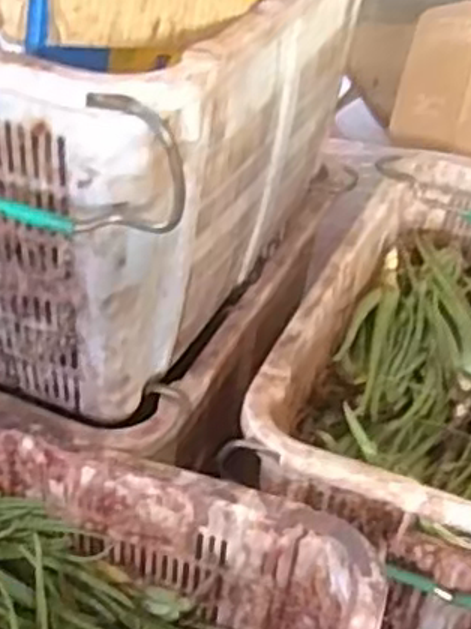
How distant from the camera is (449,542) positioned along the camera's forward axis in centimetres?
81.0

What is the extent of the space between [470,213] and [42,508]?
2.466ft

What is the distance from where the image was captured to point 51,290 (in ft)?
2.45

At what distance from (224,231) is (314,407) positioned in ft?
0.90

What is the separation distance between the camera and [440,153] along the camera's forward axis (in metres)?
1.25

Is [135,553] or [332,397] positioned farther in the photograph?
[332,397]

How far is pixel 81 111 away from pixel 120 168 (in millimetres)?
53

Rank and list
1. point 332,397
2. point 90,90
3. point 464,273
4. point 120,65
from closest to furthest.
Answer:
point 90,90 < point 120,65 < point 332,397 < point 464,273

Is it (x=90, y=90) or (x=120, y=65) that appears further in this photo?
(x=120, y=65)

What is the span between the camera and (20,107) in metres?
0.65

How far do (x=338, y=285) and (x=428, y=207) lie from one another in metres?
0.31

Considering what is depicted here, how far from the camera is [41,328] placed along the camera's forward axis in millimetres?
780

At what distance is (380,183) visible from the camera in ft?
3.90

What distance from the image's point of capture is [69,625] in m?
0.76

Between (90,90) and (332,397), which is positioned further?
(332,397)

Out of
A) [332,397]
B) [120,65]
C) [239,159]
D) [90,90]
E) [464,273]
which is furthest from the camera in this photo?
[464,273]

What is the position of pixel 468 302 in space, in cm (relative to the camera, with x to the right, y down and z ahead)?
(29.2, -1.1, 116.5)

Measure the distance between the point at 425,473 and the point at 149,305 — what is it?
392mm

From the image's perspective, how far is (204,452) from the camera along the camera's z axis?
3.343 feet

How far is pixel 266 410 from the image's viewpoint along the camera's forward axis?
2.794 ft

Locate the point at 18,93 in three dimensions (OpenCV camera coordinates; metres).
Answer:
(-0.152, -0.151, 0.637)

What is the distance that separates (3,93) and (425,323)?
2.174ft

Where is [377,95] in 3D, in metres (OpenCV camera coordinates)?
(0.219, -0.338, 1.488)
